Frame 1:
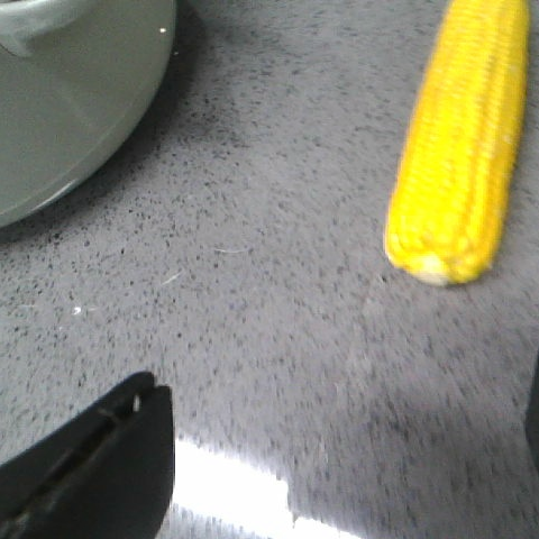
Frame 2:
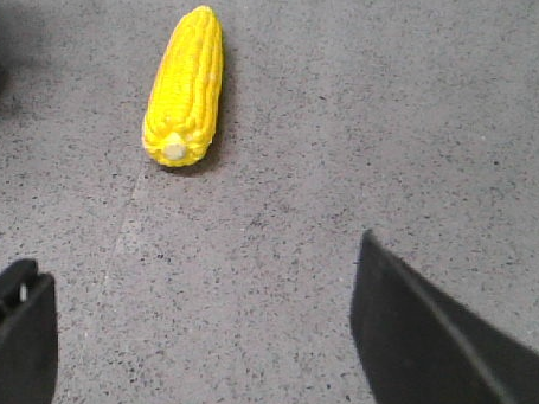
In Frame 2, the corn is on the left.
